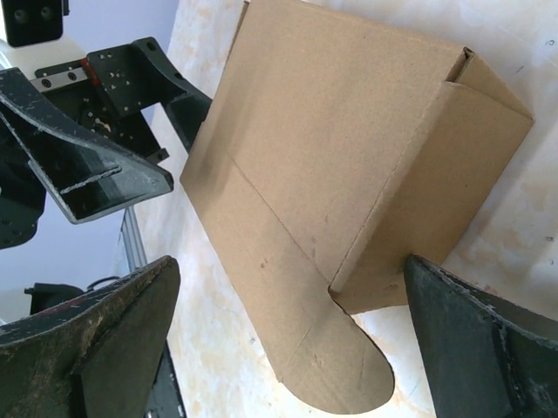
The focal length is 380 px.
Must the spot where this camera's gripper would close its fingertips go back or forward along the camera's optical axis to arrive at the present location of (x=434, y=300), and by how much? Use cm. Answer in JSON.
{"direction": "back", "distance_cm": 3.4}

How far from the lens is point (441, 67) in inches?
4.29

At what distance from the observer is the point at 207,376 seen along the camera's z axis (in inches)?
14.29

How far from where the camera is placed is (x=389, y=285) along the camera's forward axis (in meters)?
0.15

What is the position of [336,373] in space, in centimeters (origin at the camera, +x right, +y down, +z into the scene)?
(2.1, 5.9, 13.4)

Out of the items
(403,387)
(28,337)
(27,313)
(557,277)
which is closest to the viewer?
(28,337)

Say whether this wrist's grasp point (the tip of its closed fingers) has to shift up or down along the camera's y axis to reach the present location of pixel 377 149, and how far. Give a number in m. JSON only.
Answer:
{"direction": "up", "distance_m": 0.042}

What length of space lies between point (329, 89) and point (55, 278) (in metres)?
0.84

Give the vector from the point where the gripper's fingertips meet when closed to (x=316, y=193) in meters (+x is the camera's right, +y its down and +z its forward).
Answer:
(0.010, -0.028, 0.003)

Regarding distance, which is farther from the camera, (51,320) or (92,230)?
(92,230)

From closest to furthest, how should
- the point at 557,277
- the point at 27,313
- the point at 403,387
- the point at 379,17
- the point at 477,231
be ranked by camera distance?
the point at 557,277, the point at 477,231, the point at 403,387, the point at 379,17, the point at 27,313

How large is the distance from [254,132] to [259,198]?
38 mm

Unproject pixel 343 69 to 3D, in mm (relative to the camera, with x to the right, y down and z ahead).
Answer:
(26, -56, 149)

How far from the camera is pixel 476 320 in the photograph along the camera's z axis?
8.7cm

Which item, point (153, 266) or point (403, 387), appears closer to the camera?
point (153, 266)

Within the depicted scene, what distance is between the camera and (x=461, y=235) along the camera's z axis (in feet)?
0.50

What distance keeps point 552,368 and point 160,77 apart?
1.036ft

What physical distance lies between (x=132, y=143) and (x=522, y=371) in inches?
12.02

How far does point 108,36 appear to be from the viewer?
624mm

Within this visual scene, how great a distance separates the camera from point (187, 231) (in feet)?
1.52

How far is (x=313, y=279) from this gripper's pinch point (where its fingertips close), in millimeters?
10

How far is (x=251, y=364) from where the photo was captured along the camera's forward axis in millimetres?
293

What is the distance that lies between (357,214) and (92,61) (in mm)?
251

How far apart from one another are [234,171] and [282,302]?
8.8 cm

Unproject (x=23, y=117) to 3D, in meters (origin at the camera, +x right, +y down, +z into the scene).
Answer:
(-0.149, -0.054, 0.228)

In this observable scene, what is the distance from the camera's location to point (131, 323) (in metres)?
0.11
